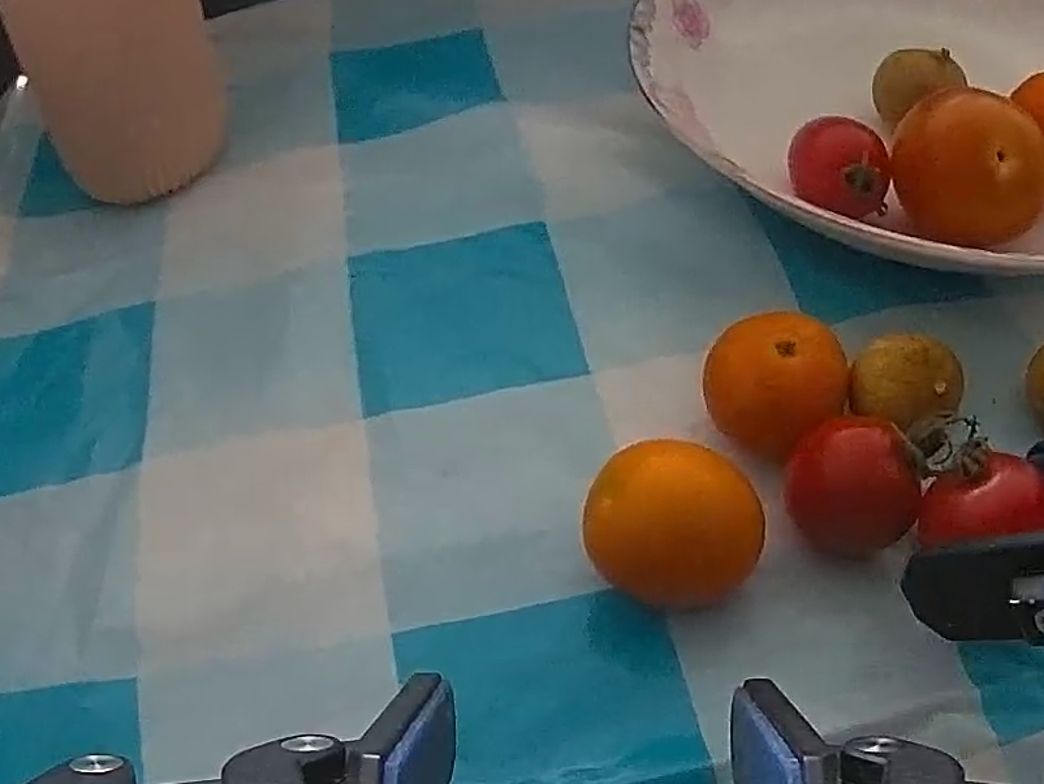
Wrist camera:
The blue-and-white checked cloth seen at <264, 446> is where the orange fruit seen at <669, 521> has to end up. Which way does it move, left or right? Answer: Left.
Toward the orange fruit seen at <669, 521>: does the white flowered plate seen at <771, 28> go closer to the camera or farther from the camera? Answer: Closer.
Which way must the blue-and-white checked cloth seen at <264, 446> move to reach the white flowered plate seen at <771, 28>, left or right? Answer: Right.
Given the blue-and-white checked cloth seen at <264, 446>, is the white flowered plate seen at <771, 28> down or up from it in the picture? Answer: Up.
Hey, quick question: would the orange fruit seen at <669, 521> be narrow enough for the gripper if the fingers open to 0.8 inches? (yes/no) Answer: No.
